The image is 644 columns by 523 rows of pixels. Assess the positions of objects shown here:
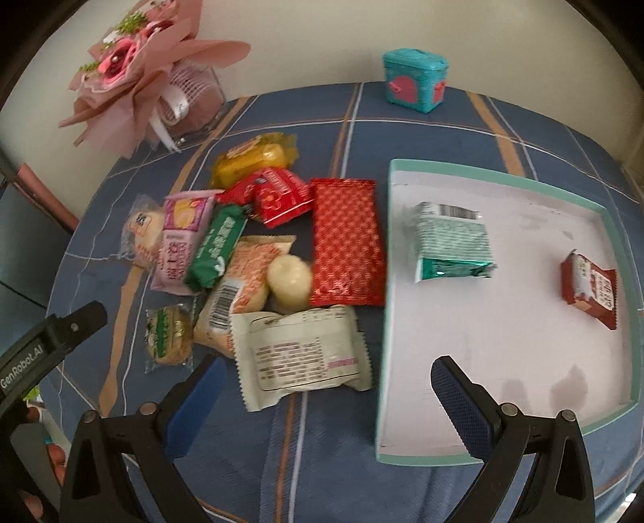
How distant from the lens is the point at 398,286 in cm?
17.9

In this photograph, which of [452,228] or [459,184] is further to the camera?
[459,184]

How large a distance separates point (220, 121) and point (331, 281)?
1.296ft

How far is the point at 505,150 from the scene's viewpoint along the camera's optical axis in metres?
0.218

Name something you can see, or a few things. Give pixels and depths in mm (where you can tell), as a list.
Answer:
- white packet (302, 357): 140 mm
- tray (502, 172)

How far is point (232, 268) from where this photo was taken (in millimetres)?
174

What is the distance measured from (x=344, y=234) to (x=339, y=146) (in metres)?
0.132

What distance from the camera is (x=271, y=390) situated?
139mm

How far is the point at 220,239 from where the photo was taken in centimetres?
18.0

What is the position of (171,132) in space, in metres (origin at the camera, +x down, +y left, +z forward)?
(-0.276, 0.286, 0.327)

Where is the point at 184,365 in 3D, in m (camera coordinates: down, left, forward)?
(0.073, 0.125, 0.183)

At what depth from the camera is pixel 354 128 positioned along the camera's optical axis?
264 millimetres

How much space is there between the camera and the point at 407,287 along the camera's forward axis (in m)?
0.178

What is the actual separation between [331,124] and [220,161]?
0.498ft

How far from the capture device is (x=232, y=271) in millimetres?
172

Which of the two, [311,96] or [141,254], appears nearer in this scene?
[141,254]

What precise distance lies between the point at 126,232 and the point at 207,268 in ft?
0.531

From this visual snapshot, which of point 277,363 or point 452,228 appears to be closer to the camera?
point 277,363
